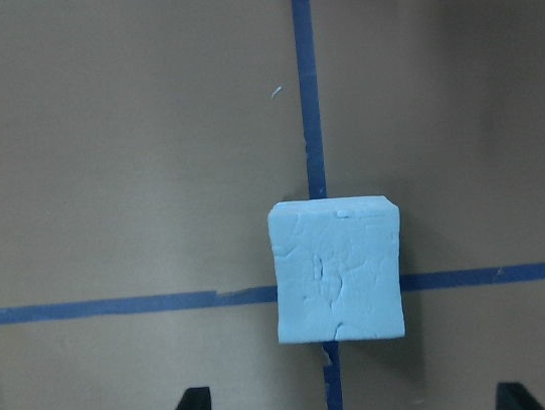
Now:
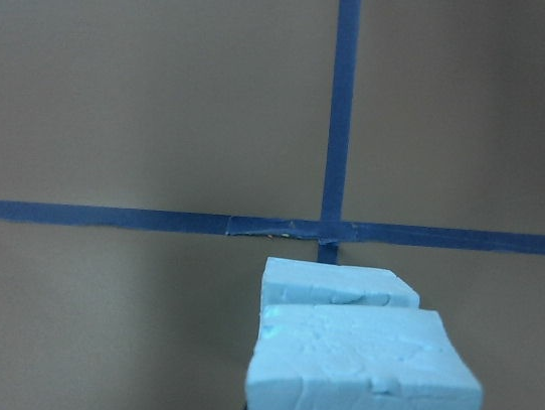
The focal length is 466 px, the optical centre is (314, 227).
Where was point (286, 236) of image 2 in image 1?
out of view
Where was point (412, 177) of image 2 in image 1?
out of view
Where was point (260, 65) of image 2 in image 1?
out of view
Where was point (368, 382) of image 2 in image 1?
moved
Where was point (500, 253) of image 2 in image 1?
out of view
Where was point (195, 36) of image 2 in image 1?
out of view
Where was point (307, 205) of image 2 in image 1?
out of view
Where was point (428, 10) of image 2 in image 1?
out of view
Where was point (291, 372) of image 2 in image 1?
moved
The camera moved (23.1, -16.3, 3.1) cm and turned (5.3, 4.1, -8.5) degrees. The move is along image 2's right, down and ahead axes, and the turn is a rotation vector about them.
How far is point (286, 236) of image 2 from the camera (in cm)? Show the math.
In image 1: out of view, so can't triangulate
Estimated depth ~ 23.0 cm
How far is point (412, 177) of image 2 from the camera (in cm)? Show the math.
In image 1: out of view, so can't triangulate
Estimated depth ~ 23.1 cm
